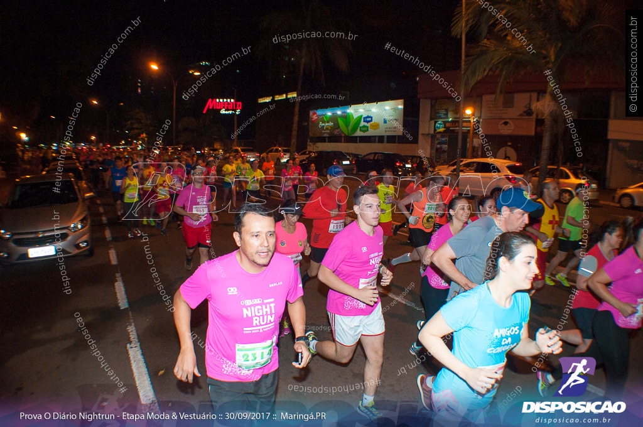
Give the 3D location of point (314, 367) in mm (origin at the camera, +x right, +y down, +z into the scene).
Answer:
(-75, 1748, 4691)

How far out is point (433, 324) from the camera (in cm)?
243

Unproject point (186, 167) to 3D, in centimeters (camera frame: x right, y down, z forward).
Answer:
(-587, -201, 1803)

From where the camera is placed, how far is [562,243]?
7.13 m

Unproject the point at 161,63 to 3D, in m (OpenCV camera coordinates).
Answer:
(-11.28, -10.57, 29.08)

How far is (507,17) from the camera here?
11.3 meters

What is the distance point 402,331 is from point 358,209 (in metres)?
2.55

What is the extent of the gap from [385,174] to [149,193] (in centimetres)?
792

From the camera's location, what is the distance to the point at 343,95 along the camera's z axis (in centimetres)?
4109

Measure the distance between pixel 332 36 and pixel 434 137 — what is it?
11.6 m

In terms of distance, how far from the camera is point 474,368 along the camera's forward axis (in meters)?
2.32

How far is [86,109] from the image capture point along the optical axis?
37469 millimetres

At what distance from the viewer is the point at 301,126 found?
49406 mm

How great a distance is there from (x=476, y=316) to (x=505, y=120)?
2800 centimetres

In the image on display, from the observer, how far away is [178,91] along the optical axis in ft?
117

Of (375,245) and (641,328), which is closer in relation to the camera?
(375,245)

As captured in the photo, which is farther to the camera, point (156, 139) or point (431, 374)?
point (156, 139)

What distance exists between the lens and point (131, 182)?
11305mm

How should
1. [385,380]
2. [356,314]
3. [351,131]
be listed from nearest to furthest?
[356,314] → [385,380] → [351,131]

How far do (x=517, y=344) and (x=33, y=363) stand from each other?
200 inches

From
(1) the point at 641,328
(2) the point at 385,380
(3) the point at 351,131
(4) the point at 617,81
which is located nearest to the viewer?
(2) the point at 385,380

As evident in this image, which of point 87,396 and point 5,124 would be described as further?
point 5,124

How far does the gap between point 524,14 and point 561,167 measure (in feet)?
31.8
